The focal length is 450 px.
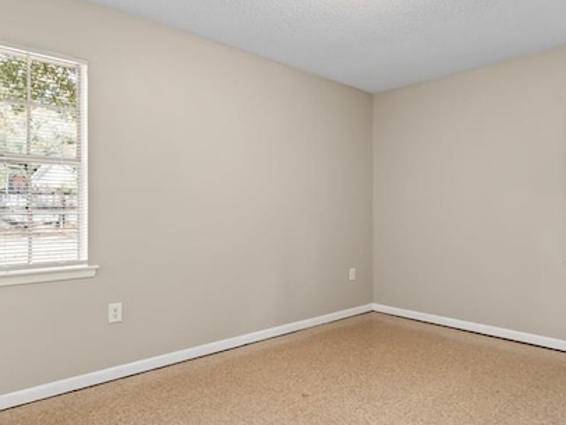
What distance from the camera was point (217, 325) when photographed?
3573 mm

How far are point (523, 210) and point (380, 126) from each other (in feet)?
5.86

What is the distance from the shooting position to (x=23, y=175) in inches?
111

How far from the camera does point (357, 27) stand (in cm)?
310

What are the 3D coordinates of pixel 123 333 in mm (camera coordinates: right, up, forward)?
(-1034, -803, 3136)

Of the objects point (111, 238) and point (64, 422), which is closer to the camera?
point (64, 422)

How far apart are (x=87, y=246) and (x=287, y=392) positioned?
154 cm

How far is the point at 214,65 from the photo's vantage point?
3554 millimetres

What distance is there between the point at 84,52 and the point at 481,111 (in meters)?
3.08

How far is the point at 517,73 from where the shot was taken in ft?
11.5

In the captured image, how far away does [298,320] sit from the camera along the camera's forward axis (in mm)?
4109

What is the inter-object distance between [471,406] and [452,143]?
2.44 m

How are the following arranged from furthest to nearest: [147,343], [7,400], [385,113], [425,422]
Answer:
[385,113]
[147,343]
[7,400]
[425,422]

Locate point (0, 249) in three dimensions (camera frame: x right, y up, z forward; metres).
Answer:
(-1.55, -0.21, 2.74)

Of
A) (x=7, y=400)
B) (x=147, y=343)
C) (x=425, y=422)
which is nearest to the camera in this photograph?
(x=425, y=422)

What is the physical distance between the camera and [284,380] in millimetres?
2911

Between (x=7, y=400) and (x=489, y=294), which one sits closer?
(x=7, y=400)

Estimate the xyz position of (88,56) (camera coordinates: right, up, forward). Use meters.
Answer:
(-1.19, 0.98, 2.99)

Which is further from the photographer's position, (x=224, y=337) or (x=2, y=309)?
(x=224, y=337)

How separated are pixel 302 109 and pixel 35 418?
9.77 ft

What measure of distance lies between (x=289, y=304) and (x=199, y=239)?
1.08m

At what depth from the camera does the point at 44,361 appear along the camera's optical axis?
282 cm

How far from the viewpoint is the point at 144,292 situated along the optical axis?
3.23 meters
